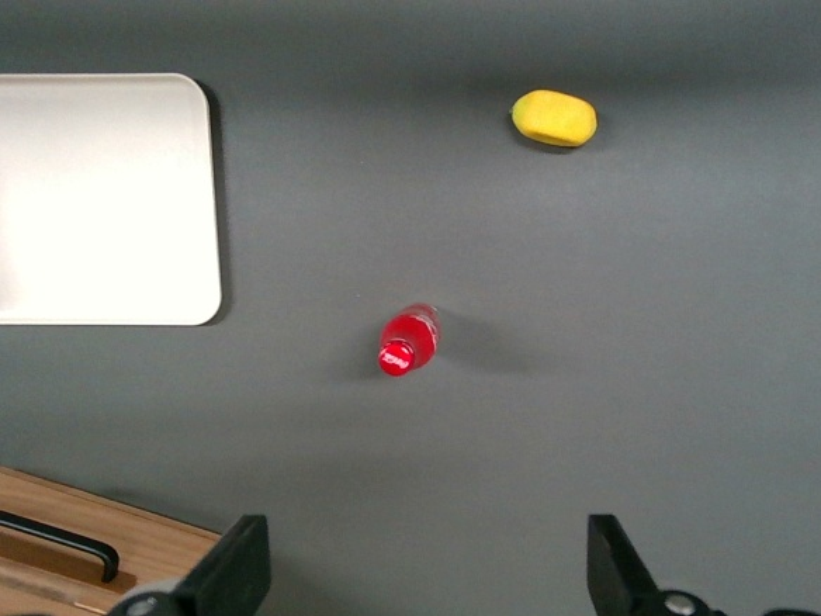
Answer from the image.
Operator: Would moving the gripper 0.2 m in its pointing direction leave it still before the cap?
Robot: Yes
Operator: Test item: indicate whether the cap is located left or right of the gripper.
Robot: Left
